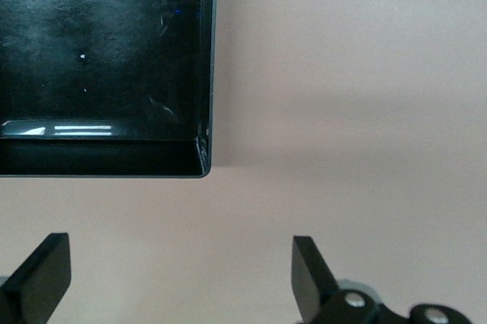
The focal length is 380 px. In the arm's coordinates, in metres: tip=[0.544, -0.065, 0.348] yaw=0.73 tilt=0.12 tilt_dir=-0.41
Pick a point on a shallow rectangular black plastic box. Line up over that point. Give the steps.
Shallow rectangular black plastic box: at (56, 61)
Where the gripper would land: (185, 93)
Error right in the picture ≈ -0.167 m
Error up in the picture ≈ 0.046 m
Picture right, in the arm's axes = (cos(yaw), sin(yaw)) = (cos(0.73), sin(0.73)) = (0.745, 0.667)
Picture up, in the arm's axes = (-sin(yaw), cos(yaw)) = (-0.667, 0.745)
Move = error right * picture right + error up * picture up = -0.167 * (0.745, 0.667) + 0.046 * (-0.667, 0.745) = (-0.155, -0.077) m
Goal = tip + move = (0.544, -0.065) + (-0.155, -0.077) = (0.389, -0.142) m
Distance to move = sqrt((-0.155)^2 + (-0.077)^2) = 0.173 m
Lined up to begin with (within 0.02 m)? 0.173 >= 0.02, so no
